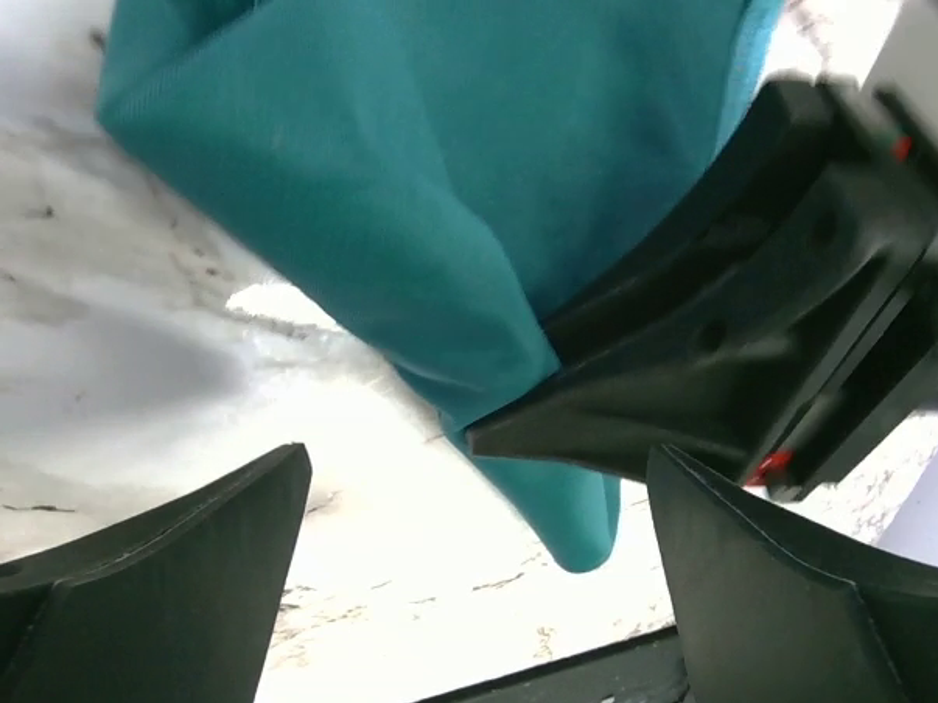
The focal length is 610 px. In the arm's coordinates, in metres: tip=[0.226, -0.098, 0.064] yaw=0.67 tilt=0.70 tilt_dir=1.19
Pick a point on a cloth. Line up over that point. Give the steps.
Cloth: at (441, 164)
Where the gripper would land: (378, 370)
Error right in the picture ≈ 0.022 m
Error up in the picture ≈ 0.059 m
Picture right, in the arm's axes = (cos(yaw), sin(yaw)) = (cos(0.67), sin(0.67)) = (0.784, 0.621)
Picture up, in the arm's axes = (-sin(yaw), cos(yaw)) = (-0.621, 0.784)
Move = error right × picture right + error up × picture up = 0.022 × (0.784, 0.621) + 0.059 × (-0.621, 0.784) = (-0.019, 0.060) m
Goal = tip + move = (0.226, -0.098) + (-0.019, 0.060) = (0.207, -0.038) m
Length of the move = √((-0.019)² + 0.060²) = 0.063 m
Lined up before the move (within 0.02 m)? 0.063 ≥ 0.02, so no
